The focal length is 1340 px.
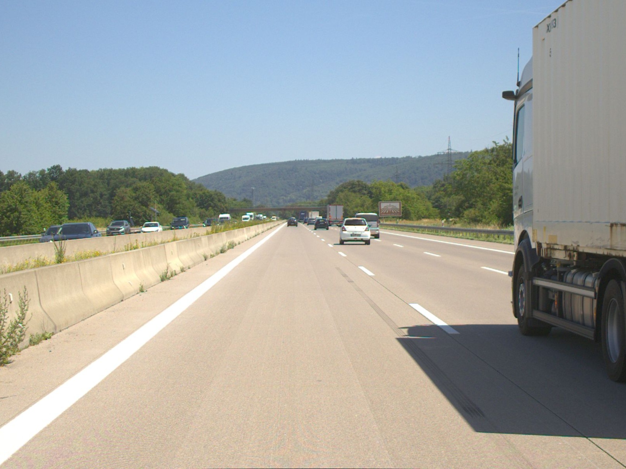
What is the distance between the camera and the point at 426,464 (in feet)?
27.3

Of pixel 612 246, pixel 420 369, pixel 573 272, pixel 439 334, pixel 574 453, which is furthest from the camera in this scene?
pixel 439 334

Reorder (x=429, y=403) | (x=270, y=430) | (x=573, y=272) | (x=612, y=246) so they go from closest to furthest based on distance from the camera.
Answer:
(x=270, y=430), (x=429, y=403), (x=612, y=246), (x=573, y=272)

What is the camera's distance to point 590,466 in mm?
8244

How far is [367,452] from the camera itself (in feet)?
28.6

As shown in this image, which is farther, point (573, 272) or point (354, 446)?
point (573, 272)

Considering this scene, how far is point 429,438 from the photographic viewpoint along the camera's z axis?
9.27 m

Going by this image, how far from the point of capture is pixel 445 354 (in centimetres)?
1485

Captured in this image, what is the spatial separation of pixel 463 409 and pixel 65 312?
329 inches

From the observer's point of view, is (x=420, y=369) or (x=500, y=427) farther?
(x=420, y=369)

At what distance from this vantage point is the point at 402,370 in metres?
13.3

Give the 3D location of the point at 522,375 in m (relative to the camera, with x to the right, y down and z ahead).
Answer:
(2.01, 1.35, 12.90)

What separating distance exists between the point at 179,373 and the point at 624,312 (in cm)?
425

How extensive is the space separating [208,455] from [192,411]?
6.14 ft

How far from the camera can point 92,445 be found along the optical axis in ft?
29.0

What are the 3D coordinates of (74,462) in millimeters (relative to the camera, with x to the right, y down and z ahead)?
(-1488, 1416, 8358)

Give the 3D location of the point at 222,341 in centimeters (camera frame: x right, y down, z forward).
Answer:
(-111, 129, 1635)

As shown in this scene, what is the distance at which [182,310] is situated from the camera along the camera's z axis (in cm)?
2135

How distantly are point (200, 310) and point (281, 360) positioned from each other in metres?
7.39

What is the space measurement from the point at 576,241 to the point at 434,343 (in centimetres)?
260

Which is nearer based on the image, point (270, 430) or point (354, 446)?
point (354, 446)

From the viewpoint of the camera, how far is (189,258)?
1491 inches

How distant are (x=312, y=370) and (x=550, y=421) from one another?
12.0 feet
